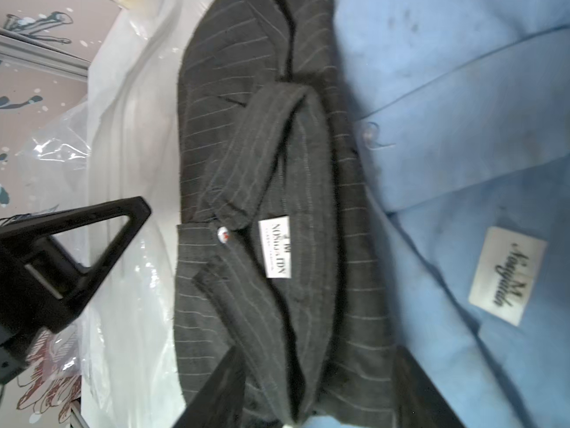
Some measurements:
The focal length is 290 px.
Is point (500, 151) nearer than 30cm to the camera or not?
Yes.
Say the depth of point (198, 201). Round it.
25cm.
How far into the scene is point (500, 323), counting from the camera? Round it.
11cm.
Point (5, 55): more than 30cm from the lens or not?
Yes.
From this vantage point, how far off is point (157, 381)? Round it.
38cm.
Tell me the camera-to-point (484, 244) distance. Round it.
12cm.
